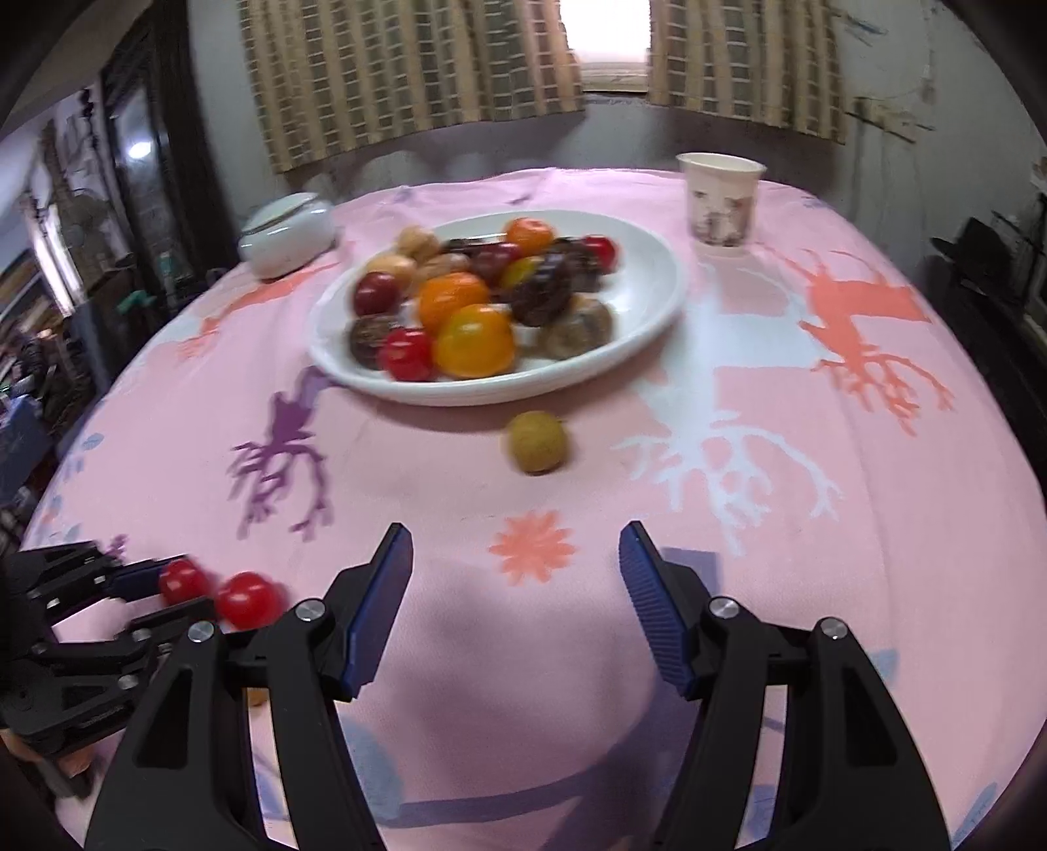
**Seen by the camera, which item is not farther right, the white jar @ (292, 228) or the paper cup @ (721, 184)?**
The white jar.

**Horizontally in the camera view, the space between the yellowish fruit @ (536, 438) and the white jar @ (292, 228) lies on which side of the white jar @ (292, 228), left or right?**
Right.

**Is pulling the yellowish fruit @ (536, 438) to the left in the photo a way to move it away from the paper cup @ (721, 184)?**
Yes.

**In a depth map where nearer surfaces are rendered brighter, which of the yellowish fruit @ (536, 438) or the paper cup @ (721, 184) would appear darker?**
The paper cup.

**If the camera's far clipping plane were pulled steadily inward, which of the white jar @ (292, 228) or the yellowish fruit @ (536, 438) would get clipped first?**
The white jar.

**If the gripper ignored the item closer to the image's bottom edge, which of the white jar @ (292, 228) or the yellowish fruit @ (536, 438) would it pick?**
The white jar.

